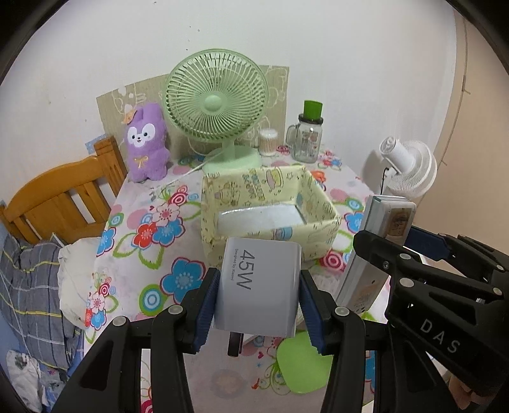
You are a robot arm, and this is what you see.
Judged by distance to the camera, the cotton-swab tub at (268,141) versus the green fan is farther.
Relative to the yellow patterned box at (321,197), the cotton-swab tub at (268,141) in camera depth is farther.
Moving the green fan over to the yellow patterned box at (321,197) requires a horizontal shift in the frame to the right.
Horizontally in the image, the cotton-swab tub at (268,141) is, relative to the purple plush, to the right.
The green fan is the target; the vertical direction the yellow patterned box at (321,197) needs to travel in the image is up.
